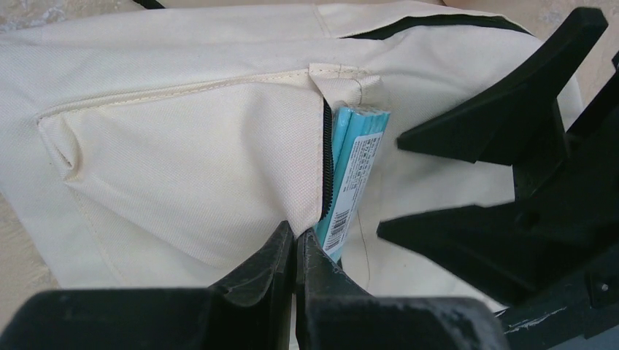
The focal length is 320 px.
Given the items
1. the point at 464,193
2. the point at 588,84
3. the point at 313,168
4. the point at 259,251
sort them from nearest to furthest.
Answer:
the point at 259,251 < the point at 313,168 < the point at 464,193 < the point at 588,84

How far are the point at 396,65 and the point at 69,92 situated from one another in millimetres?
187

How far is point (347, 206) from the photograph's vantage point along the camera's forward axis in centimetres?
16.3

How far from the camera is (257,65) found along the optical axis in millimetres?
179

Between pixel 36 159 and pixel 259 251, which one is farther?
pixel 36 159

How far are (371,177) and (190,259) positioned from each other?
13.4 centimetres

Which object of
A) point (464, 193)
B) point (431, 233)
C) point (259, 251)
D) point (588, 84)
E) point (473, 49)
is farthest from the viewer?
point (588, 84)

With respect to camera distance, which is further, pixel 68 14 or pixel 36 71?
pixel 68 14

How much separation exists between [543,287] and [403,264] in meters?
0.134

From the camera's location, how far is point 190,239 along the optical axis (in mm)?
169

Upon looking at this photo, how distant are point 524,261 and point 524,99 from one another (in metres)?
0.083

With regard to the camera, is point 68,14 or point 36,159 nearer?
point 36,159

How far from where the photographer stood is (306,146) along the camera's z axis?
143 millimetres

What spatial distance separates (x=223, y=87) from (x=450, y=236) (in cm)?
14.2

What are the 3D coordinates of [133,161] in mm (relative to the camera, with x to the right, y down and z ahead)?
(-96, -8, 166)

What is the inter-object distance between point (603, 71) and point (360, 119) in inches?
17.31

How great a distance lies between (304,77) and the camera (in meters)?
0.177

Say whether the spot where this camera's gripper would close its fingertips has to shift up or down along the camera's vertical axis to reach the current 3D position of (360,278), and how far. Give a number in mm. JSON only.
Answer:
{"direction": "down", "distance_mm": 56}

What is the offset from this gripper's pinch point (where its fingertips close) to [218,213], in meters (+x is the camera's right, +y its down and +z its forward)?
(-0.042, -0.005, 0.016)

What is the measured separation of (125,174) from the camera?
0.166 m

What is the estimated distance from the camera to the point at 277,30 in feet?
0.668

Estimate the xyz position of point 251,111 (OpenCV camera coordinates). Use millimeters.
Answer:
(-32, -34, 165)

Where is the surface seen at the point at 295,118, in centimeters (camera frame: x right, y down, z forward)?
(-0.8, -2.7, 14.9)

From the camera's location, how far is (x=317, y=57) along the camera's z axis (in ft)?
0.613

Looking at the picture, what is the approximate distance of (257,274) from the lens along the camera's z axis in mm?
85

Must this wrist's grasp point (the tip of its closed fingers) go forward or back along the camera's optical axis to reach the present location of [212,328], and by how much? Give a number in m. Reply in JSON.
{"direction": "back", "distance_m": 0.113}

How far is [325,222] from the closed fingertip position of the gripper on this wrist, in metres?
0.015
